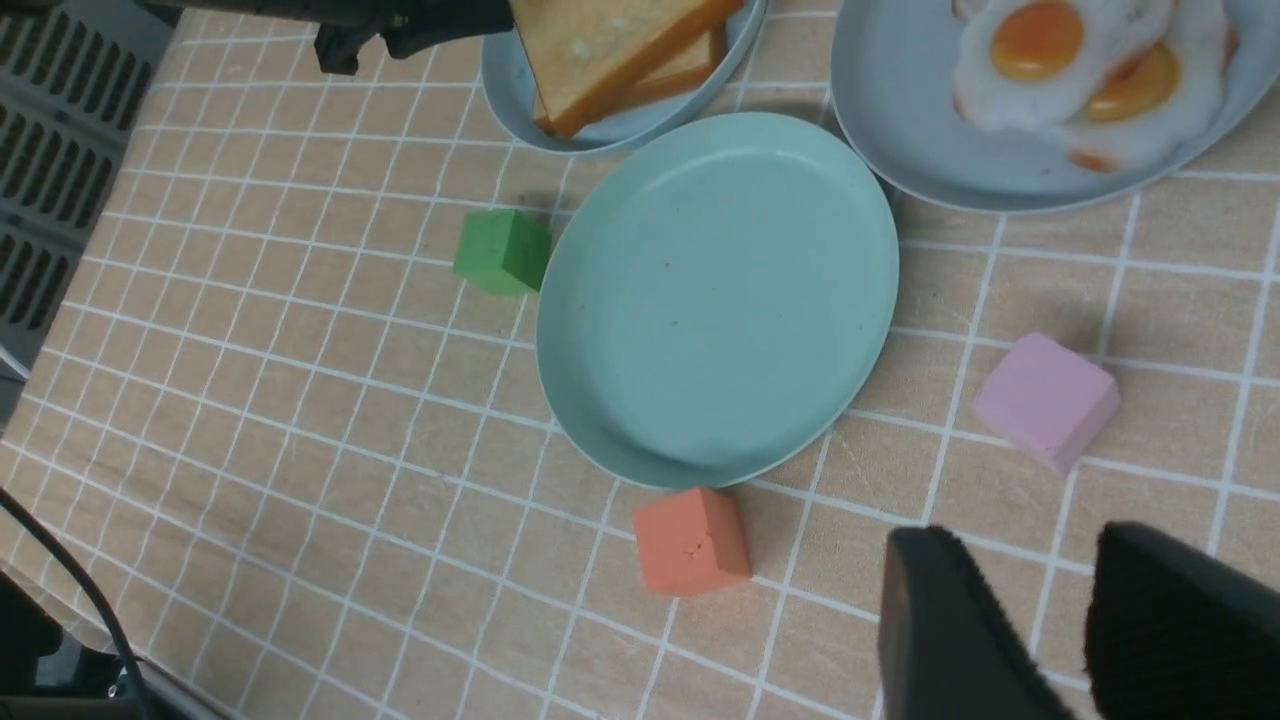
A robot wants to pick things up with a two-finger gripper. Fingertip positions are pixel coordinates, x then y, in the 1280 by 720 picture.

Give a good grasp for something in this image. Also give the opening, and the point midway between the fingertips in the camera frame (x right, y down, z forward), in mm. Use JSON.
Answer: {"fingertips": [[985, 370], [1121, 456]], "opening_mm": 58, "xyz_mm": [147, 13, 342]}

